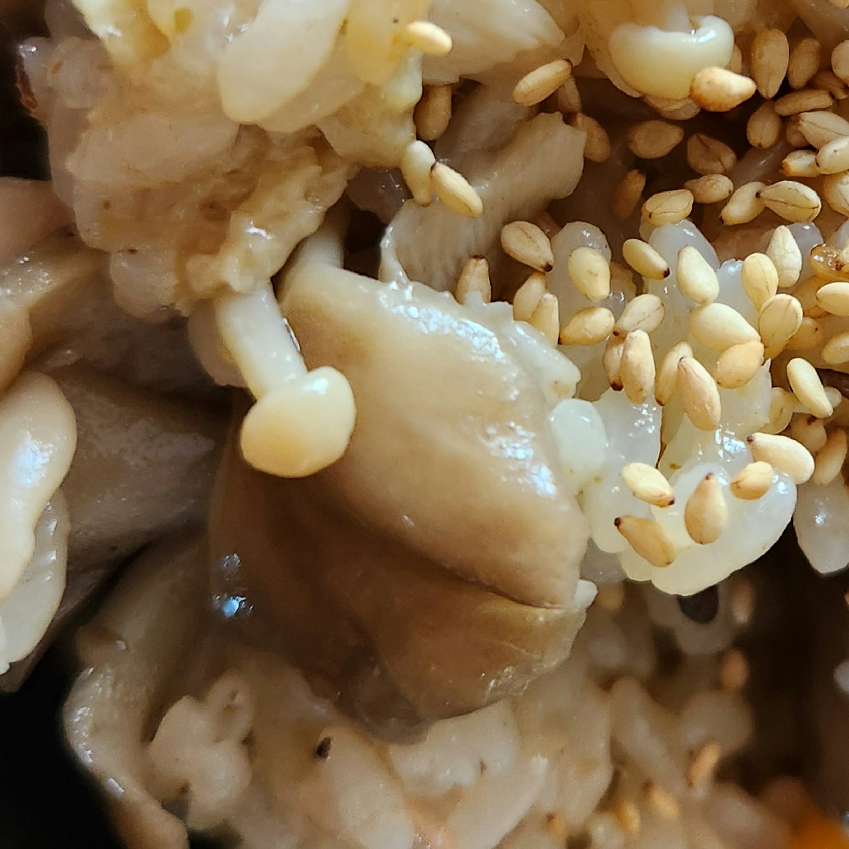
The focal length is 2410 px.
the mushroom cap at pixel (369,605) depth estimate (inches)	4.5
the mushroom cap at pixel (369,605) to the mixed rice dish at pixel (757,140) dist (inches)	1.2
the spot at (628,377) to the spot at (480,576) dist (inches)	0.5
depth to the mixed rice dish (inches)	4.9
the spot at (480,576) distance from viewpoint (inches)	4.4
